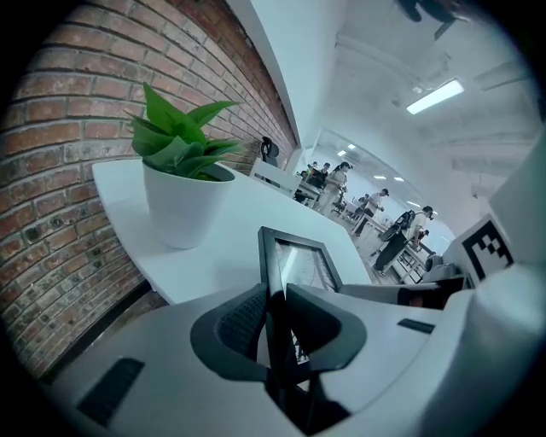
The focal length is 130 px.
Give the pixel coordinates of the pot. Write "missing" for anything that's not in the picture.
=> (x=181, y=205)
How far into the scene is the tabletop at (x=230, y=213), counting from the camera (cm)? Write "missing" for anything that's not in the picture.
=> 27.4cm
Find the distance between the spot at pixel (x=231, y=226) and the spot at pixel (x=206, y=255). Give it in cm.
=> 8.7cm
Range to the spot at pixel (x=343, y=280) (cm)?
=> 23.5cm
